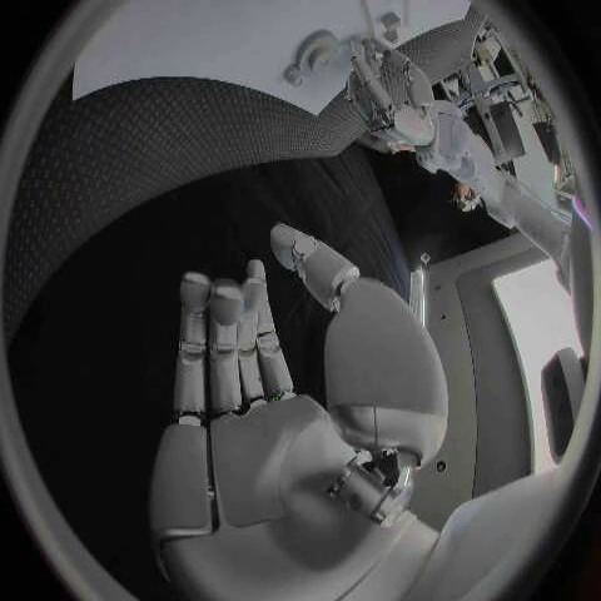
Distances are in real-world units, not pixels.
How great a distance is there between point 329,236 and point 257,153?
2.847 feet

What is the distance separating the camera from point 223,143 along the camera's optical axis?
0.205 metres

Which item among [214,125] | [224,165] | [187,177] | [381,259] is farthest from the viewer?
[381,259]

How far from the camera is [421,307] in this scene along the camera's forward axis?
2.090 metres

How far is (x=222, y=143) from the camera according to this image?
0.201 m

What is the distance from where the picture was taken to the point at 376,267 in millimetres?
1550

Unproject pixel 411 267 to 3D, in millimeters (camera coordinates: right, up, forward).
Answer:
(1973, 449, 2468)

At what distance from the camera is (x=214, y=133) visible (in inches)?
6.73

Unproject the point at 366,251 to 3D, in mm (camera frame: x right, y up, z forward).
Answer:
(645, 362, 1447)

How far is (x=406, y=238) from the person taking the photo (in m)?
2.235

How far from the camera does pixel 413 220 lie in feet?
6.713

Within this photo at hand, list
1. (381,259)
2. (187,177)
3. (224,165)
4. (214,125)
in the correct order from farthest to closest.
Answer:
(381,259) > (224,165) > (187,177) > (214,125)

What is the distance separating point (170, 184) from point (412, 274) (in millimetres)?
3130

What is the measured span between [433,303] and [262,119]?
272.8 centimetres

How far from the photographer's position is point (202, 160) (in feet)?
0.647

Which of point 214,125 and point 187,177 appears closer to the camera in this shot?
point 214,125

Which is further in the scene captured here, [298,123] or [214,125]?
[298,123]

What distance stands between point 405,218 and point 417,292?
0.936 m

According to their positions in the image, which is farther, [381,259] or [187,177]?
[381,259]

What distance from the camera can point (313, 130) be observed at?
352mm

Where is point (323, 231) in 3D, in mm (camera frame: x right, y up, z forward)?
(181, 366, 1067)

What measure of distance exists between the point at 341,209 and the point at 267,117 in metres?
1.169
